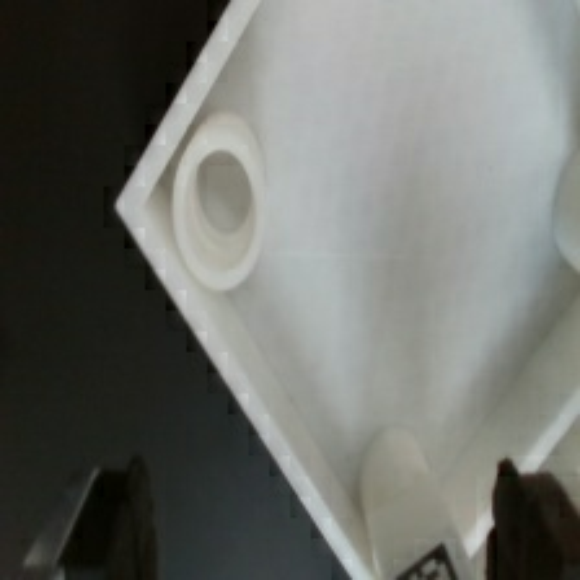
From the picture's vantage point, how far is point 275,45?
160 mm

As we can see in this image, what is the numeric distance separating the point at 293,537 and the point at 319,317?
70 millimetres

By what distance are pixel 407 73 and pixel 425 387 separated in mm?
82

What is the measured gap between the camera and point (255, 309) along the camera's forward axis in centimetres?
18.0

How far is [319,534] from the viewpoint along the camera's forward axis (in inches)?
8.29

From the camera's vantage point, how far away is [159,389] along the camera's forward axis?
0.616 ft

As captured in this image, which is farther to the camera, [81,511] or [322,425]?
[322,425]

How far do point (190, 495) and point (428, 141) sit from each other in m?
0.144

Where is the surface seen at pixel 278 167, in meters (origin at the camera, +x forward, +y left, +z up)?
(0.169, 0.007, 0.028)

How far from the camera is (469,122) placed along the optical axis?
0.567 ft

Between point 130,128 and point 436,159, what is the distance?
0.126 meters

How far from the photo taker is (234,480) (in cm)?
20.0

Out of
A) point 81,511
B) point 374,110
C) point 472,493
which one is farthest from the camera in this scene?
point 472,493

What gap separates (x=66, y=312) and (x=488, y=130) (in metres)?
0.186

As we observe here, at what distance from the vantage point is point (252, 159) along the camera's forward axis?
0.473ft

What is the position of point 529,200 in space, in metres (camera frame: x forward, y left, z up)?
(0.182, -0.104, 0.021)

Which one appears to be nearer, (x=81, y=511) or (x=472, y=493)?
(x=81, y=511)

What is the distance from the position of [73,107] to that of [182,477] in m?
0.104

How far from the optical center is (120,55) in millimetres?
159

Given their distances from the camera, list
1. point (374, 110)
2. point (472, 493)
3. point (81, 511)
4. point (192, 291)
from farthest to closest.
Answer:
point (472, 493), point (374, 110), point (192, 291), point (81, 511)

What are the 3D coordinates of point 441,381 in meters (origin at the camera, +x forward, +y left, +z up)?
(0.195, -0.070, -0.026)

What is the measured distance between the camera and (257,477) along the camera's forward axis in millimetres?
201
